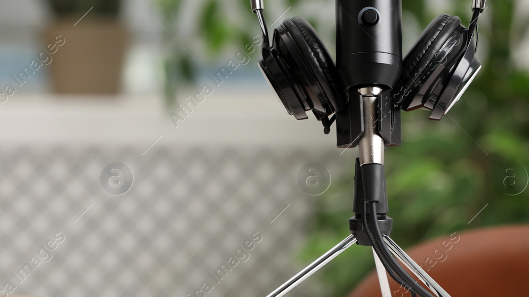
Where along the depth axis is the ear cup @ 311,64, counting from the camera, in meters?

Approx. 0.729 meters.

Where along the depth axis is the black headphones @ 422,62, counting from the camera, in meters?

Approx. 0.724 meters.

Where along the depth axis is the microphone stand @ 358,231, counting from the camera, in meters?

Approx. 0.725 meters.

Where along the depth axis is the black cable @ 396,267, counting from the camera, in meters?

Approx. 0.701 meters.

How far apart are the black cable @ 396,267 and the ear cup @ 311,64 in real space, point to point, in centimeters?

Approx. 15.5 centimeters.

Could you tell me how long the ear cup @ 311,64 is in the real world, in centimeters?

Approx. 7.6 centimeters.

